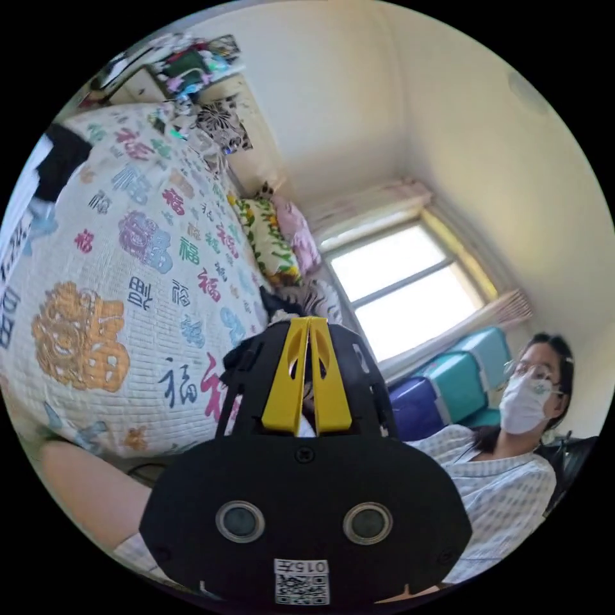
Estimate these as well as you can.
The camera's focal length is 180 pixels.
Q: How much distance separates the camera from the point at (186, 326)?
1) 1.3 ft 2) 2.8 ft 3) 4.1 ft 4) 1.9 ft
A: 1)
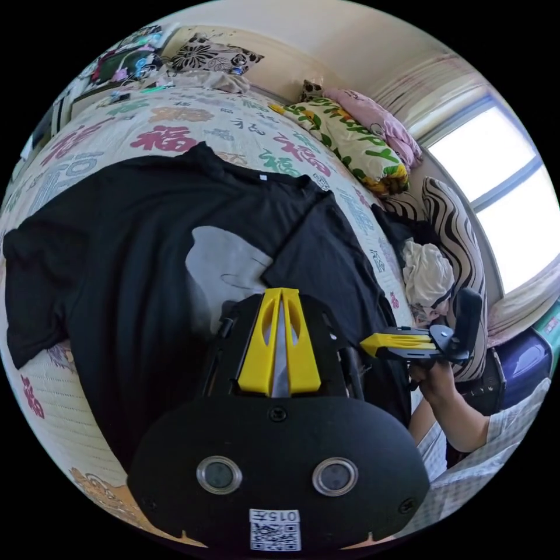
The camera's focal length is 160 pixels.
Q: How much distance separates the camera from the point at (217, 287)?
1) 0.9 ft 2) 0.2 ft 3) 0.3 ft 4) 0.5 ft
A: 4)
